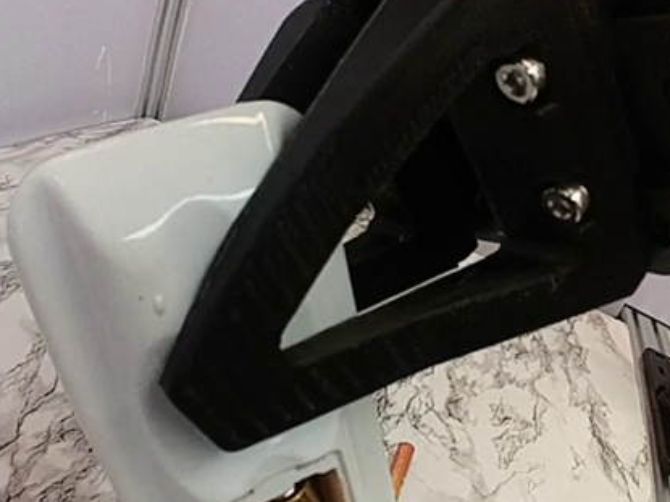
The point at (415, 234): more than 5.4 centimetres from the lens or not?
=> Yes.
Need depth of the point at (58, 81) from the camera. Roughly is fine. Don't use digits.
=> Sixty-two centimetres.
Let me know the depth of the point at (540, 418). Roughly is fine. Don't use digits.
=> Thirty-six centimetres.
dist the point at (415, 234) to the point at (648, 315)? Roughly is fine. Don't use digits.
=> Sixty-three centimetres.
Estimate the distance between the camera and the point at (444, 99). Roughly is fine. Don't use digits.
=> Seven centimetres.
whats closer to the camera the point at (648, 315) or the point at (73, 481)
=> The point at (73, 481).
